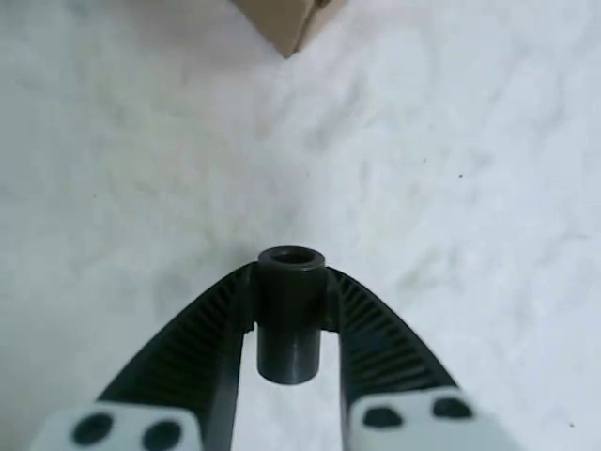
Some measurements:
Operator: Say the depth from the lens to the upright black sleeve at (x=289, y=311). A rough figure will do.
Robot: Approximately 5 inches
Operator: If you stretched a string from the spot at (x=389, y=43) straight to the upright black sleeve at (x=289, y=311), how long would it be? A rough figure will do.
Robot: Approximately 4 inches
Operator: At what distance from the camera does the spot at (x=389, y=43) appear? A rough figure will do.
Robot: Approximately 6 inches
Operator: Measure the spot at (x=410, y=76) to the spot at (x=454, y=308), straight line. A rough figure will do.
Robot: Approximately 3 inches
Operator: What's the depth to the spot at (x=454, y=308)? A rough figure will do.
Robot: Approximately 6 inches
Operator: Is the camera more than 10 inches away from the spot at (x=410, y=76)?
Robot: Nope
